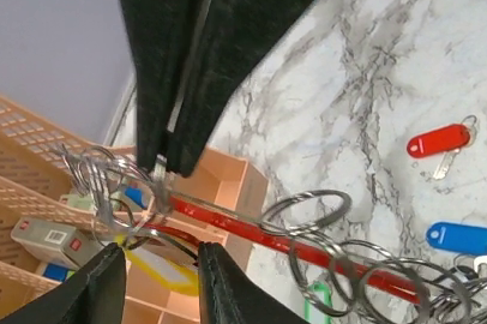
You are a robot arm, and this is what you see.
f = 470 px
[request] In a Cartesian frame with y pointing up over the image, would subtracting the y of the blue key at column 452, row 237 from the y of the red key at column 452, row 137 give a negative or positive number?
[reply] Positive.
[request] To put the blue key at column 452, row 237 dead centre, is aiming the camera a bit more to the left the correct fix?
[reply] No.
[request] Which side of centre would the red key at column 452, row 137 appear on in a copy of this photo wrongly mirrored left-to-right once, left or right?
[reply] Left.
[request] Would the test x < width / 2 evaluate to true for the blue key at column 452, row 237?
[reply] No.
